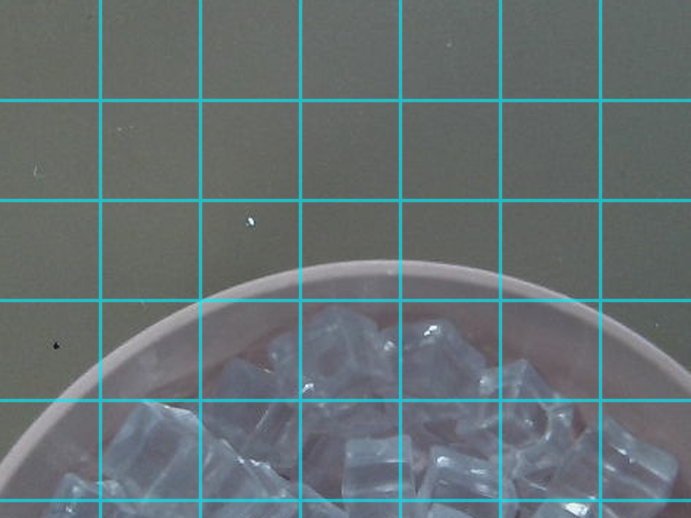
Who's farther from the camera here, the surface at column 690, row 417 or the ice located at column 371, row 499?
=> I think the ice located at column 371, row 499.
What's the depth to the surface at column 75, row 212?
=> Around 24.8 centimetres.
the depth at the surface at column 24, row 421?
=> Approximately 23.3 centimetres.
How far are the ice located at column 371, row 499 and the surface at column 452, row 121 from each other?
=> Somewhere around 14.6 centimetres.
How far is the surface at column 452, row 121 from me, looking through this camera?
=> That's 26.5 centimetres.
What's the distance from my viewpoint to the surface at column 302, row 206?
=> Depth: 25.5 centimetres.
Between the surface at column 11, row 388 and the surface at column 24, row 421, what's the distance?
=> Close to 1.3 centimetres.
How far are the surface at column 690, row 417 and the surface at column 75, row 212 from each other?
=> Somewhere around 20.7 centimetres.
